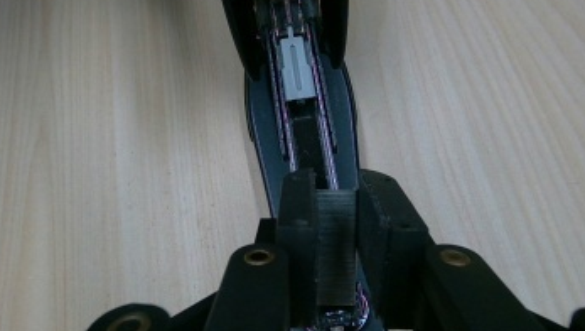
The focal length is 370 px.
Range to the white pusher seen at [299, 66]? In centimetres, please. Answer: Depth: 15.1 centimetres.
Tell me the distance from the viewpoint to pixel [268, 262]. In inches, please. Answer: Maybe 2.8 inches.
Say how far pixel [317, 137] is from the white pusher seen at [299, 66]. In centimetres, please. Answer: Around 3.1 centimetres.
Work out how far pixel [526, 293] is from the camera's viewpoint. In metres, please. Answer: The camera is 0.157 metres from pixel [526, 293].
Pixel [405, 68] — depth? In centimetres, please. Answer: About 19.5 centimetres from the camera.
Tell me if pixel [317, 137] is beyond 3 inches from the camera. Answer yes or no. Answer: Yes.
